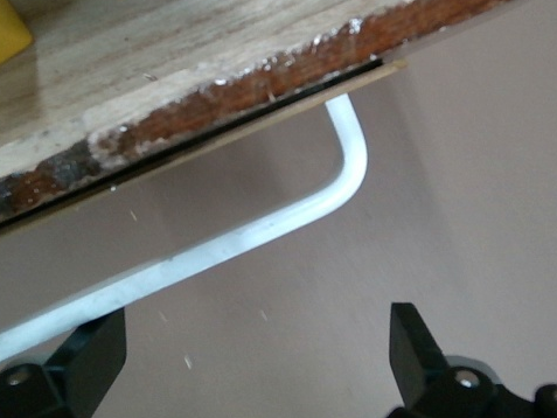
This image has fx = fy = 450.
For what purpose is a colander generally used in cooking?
A colander is used to drain liquid from foods such as pasta or washed vegetables.
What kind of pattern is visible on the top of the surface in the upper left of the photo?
It has a light wood-grain pattern with streaks.
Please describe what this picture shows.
The picture shows a bent, pale metal bar below the worn edge of a wooden surface, with two black gripper fingers at the bottom and a plain greyish-brown surface behind.
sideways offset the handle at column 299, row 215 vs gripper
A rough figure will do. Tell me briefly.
Approximately 15 mm right.
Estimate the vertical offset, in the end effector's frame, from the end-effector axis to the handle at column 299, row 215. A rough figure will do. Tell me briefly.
A correction of 44 mm up.
